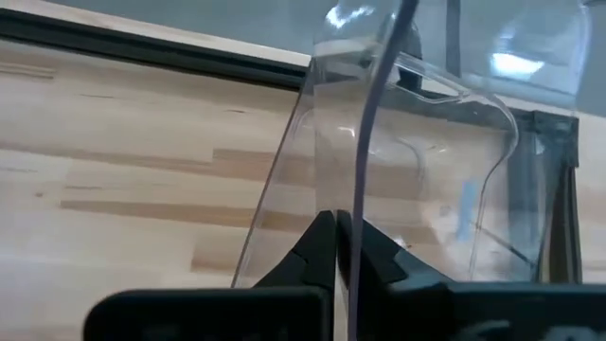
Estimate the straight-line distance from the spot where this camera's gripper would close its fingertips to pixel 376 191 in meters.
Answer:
0.21

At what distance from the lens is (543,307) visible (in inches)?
1.38

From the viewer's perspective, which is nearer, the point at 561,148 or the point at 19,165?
the point at 19,165

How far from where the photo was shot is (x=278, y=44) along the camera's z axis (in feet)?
1.06

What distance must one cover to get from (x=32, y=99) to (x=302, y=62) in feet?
0.82

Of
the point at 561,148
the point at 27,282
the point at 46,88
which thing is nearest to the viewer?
the point at 27,282

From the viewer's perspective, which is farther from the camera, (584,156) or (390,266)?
(584,156)

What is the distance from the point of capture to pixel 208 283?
0.27 metres

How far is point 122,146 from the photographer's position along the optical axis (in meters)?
0.28

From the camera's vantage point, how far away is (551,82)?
391 millimetres

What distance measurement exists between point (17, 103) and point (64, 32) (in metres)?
0.08

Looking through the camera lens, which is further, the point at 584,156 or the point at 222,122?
the point at 584,156

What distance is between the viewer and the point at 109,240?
26.3 centimetres

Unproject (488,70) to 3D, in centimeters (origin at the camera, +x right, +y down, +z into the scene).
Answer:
(21.6, -12.0, 36.8)

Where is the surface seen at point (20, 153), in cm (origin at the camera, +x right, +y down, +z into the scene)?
(-24.6, -1.4, 26.0)

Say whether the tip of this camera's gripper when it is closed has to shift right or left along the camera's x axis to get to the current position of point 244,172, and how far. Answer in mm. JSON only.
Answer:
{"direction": "left", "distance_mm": 72}

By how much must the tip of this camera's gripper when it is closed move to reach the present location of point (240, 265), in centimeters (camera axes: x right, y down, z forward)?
(-7.3, 6.8, 17.2)

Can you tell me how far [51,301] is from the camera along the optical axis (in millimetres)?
247

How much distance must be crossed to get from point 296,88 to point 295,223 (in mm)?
138

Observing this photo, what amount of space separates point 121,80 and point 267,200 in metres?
0.18

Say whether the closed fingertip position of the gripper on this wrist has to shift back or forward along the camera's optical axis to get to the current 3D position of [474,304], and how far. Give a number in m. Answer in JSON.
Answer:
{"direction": "back", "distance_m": 0.074}

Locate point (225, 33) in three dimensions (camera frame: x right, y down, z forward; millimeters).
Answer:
(-85, -140, 313)

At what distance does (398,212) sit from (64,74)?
343 millimetres

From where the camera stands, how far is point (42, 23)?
27.5cm

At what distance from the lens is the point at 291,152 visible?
30.9cm

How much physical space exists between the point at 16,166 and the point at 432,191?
38.8 cm

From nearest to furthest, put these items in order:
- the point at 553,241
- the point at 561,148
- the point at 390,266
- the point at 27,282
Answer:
the point at 390,266 → the point at 27,282 → the point at 553,241 → the point at 561,148
